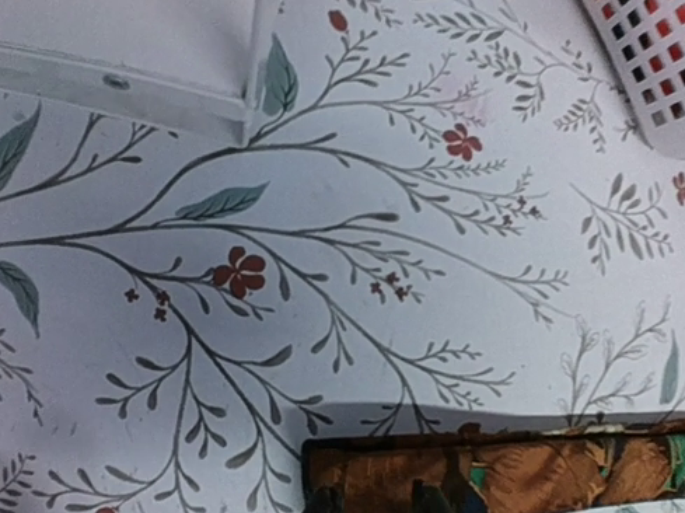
Operator: If I'm looking through this camera, how far away is point column 55, row 209?
Robot: roughly 13.3cm
Operator: Depth-wise, which is further back, point column 213, row 149 or point column 626, row 411?
Robot: point column 626, row 411
Operator: What's the z-distance of point column 520, row 408 from the camera?
Robot: roughly 16.2cm
Operator: Compare the depth of point column 569, row 377 and point column 233, row 260; which is closer to the camera?
Robot: point column 233, row 260
Operator: What's the distance between point column 626, row 411 and point column 520, row 408?
Robot: roughly 5.9cm
Operator: Find the depth of point column 304, row 55.
Robot: roughly 15.6cm
Operator: How far off is point column 569, row 377 from point column 304, row 55?
Robot: roughly 15.6cm
